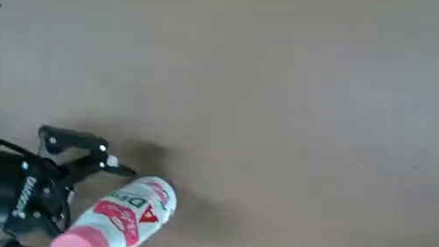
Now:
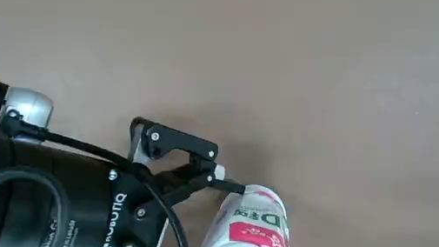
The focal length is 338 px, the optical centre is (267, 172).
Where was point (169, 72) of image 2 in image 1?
[102, 94]
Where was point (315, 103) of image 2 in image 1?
[212, 130]
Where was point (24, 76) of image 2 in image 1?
out of view
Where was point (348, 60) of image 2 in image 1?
[239, 100]
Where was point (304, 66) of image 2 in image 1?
[206, 101]
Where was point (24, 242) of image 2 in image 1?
out of view
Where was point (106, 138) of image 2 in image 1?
hidden
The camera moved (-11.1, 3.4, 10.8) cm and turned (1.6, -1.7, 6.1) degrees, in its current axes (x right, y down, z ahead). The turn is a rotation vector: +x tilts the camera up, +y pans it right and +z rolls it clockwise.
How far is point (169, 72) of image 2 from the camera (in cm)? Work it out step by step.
Same point in image 1: (102, 94)
Lens distortion: small
Corrected for the turn = (102, 94) rotated by (-1.6, 1.7, -6.1) degrees = (108, 122)
Disparity in x = 108 - 169 = -61 px
Pixels from centre = 108 - 267 = -159 px
Depth = (focal length * move right - pixels from centre * move ahead) / disparity = (338 * (-11.1) - (-159) * 10.8) / (-61) = (-3751.8 - (-1717.2)) / (-61) = -2034.6 / (-61) = 33.4 cm
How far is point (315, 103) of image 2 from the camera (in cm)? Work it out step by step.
Same point in image 1: (212, 130)
Lens distortion: small
Corrected for the turn = (212, 130) rotated by (-1.6, 1.7, -6.1) degrees = (219, 145)
Disparity in x = 219 - 315 = -96 px
Pixels from centre = 219 - 267 = -48 px
Depth = (focal length * move right - pixels from centre * move ahead) / disparity = (338 * (-11.1) - (-48) * 10.8) / (-96) = (-3751.8 - (-518.4)) / (-96) = -3233.4 / (-96) = 33.7 cm
